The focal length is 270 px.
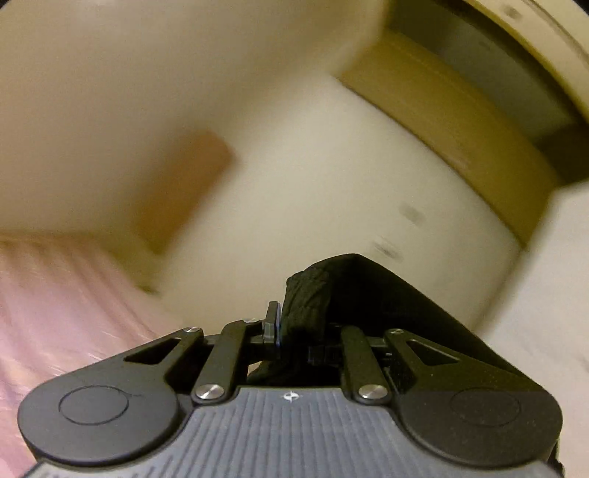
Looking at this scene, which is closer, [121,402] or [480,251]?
[121,402]

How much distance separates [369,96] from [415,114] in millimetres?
324

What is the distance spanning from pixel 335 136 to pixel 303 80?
0.479m

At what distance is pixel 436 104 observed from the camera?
4.928 ft

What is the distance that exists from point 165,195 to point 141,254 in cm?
41.7

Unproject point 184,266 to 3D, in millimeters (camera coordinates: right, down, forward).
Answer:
(-747, 86, 1714)

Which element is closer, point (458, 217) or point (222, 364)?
point (222, 364)

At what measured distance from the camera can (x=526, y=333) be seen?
2.312 ft

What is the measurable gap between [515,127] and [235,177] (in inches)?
81.55

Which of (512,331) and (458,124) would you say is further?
(458,124)

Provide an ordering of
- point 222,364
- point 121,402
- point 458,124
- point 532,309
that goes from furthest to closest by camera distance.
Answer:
point 458,124
point 532,309
point 222,364
point 121,402

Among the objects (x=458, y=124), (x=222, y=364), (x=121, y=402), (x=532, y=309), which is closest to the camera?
(x=121, y=402)

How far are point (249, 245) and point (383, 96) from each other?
131.4 centimetres

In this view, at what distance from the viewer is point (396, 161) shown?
61.78 inches

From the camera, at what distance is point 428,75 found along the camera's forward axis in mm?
1498

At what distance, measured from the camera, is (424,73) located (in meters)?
1.501

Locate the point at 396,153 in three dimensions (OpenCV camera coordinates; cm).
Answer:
(61.3, -62.0, 156.8)

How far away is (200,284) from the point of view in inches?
66.97

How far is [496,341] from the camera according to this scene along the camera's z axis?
83.6 centimetres

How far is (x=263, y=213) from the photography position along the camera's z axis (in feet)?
5.463

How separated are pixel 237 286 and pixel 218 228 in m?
0.385

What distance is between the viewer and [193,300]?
5.593ft

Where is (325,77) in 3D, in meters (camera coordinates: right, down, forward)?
(0.186, -1.192, 1.594)
